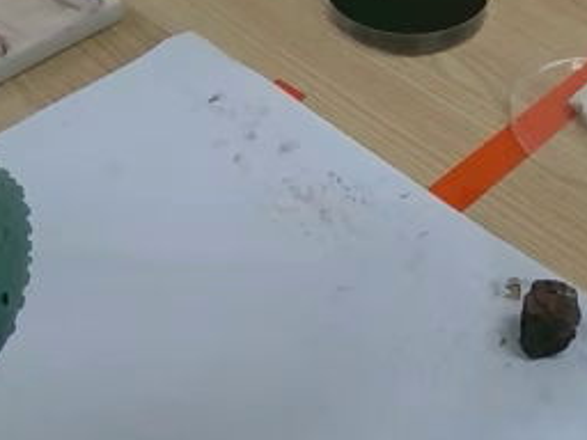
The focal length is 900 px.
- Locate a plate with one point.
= (1, 26)
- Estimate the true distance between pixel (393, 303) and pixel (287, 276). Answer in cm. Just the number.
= 4.4
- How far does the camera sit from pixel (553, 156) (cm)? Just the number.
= 39.0
